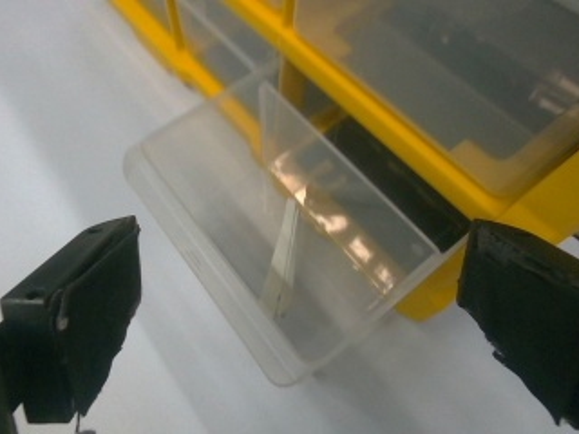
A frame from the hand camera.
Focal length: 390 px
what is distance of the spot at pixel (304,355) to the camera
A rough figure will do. I'd estimate 23 centimeters.
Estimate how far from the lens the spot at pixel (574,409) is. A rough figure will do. It's about 7 centimeters away.
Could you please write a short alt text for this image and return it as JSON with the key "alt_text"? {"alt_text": "Open clear plastic drawer in a yellow-framed organizer, seen between two dark gripper jaws"}
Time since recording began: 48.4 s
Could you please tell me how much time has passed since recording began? 48.4 s
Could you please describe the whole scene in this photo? A yellow-framed storage unit with clear plastic compartments sits on a pale surface, and one clear drawer is pulled open with a slim, light-coloured item inside. The dark jaws of a gripper are visible at the left and right edges of the view.
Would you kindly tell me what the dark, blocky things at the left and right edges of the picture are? The gripper's jaws
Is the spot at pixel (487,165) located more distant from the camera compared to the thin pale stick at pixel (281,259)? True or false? False
